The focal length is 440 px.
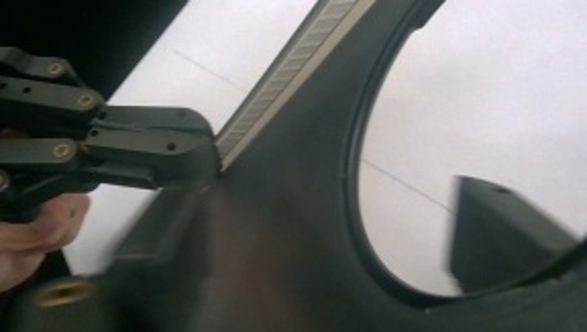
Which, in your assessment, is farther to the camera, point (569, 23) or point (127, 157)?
point (569, 23)

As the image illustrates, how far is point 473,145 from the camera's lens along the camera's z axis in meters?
0.213

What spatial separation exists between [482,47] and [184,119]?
0.554ft

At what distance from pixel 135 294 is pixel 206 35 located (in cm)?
38.1

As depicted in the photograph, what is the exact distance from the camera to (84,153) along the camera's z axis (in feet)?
0.478

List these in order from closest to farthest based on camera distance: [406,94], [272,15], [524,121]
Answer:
1. [524,121]
2. [406,94]
3. [272,15]

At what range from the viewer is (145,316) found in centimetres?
6.6

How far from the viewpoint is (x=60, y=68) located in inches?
6.63

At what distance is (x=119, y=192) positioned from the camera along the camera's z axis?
1.230 feet

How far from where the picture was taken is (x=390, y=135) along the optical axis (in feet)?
0.801

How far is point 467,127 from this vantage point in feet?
0.720

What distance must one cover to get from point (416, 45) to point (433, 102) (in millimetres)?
46

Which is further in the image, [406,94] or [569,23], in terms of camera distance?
[406,94]

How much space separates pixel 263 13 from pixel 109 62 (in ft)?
0.670

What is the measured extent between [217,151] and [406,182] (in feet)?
0.375

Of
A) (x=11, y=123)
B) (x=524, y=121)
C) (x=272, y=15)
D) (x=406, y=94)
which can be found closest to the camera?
(x=11, y=123)

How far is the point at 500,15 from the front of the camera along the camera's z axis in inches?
9.46

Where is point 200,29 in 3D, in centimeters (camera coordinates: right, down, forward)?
(-8.8, -13.0, 42.8)

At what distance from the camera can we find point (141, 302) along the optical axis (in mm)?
66

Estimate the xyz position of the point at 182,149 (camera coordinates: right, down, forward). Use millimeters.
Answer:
(-35, -5, 141)

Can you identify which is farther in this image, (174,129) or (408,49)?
(408,49)

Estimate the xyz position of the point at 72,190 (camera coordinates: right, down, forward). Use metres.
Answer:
(-0.075, 0.008, 0.148)

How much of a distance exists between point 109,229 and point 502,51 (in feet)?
1.003
